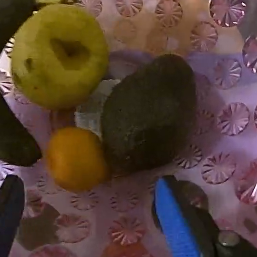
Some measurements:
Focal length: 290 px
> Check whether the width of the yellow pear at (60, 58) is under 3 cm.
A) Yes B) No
B) No
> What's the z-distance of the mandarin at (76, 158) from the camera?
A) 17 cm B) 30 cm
A) 17 cm
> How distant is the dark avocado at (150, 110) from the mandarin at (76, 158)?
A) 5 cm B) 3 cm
A) 5 cm
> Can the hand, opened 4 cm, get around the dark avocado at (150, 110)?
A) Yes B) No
B) No
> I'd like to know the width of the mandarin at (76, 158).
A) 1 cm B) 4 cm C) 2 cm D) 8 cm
B) 4 cm
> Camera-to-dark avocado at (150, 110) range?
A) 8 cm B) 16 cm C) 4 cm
B) 16 cm
